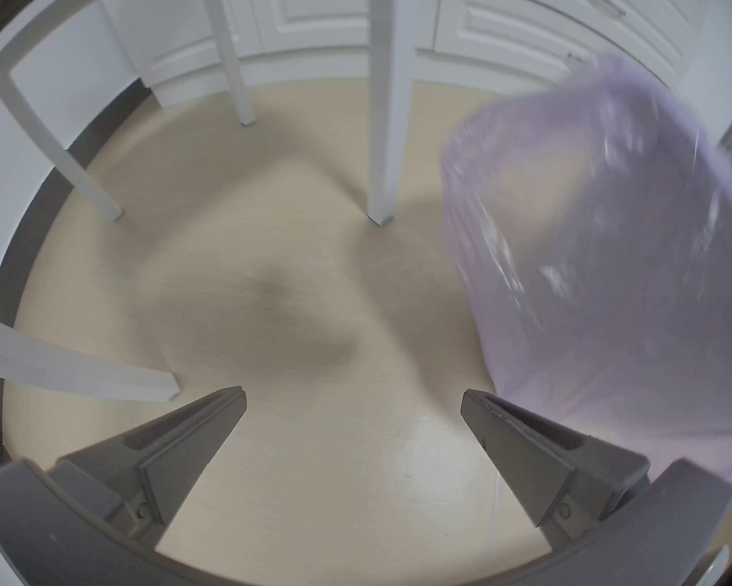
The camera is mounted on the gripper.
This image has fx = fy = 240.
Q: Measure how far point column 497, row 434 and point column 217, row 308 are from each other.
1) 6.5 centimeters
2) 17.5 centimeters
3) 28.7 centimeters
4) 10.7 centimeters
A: 3)
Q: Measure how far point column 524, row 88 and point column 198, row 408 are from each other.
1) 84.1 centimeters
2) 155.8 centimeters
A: 1)
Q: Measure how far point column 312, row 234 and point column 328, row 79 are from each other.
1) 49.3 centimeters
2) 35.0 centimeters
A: 1)
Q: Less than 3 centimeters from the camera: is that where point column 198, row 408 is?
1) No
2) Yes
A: 1)
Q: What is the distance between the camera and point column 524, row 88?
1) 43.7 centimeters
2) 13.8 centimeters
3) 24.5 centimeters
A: 1)
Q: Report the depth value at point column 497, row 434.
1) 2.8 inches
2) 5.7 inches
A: 1)
